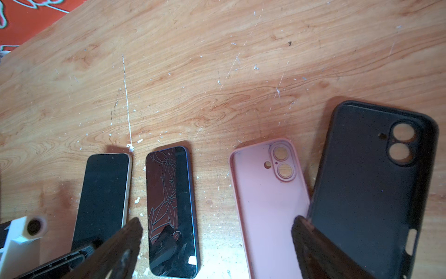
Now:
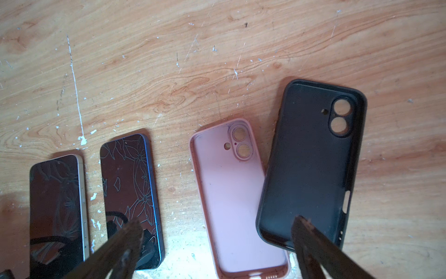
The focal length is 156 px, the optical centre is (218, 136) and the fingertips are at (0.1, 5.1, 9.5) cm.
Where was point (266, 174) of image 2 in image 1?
[311, 199]
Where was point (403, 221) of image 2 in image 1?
out of view
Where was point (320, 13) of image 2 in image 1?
[375, 29]
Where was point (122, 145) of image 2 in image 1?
[165, 156]
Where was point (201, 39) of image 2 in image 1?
[243, 58]
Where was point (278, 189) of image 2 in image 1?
[325, 217]
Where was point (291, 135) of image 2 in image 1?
[341, 159]
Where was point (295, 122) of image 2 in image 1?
[345, 146]
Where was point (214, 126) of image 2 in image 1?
[254, 144]
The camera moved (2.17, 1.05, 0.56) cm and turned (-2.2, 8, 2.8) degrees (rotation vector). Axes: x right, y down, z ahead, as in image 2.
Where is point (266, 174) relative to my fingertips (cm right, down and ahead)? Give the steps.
In image 1: (311, 199)
Lens distortion: small
With the camera's turn undone = (311, 199) rotated by (2.2, -8, -2.8) degrees = (285, 184)
Disparity in x = 285 - 266 = 19 px
Pixels from centre = 285 - 218 = 67 px
Depth = (focal length * move right - pixels from centre * move ahead) / disparity = (156 * 2.17 - 67 * 0.56) / 19 = (338.52 - 37.52) / 19 = 301 / 19 = 15.8 cm
Right of the camera ≈ 4.9 cm
Down from the camera ≈ 3.6 cm
From the fingertips = (right, down, depth) - fingertips = (4.9, 3.6, 15.8) - (0.1, 5.1, 9.5) = (4.8, -1.5, 6.3) cm
Between the fingers? no
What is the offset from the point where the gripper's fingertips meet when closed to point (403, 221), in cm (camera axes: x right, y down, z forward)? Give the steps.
In image 1: out of view, so can't triangulate
Depth by eye ≈ 13.9 cm
Right of the camera ≈ 16.6 cm
Down from the camera ≈ 7.1 cm
From the fingertips = (right, down, depth) - fingertips = (16.6, 7.1, 13.9) - (0.1, 5.1, 9.5) = (16.5, 2.0, 4.4) cm
Between the fingers? no
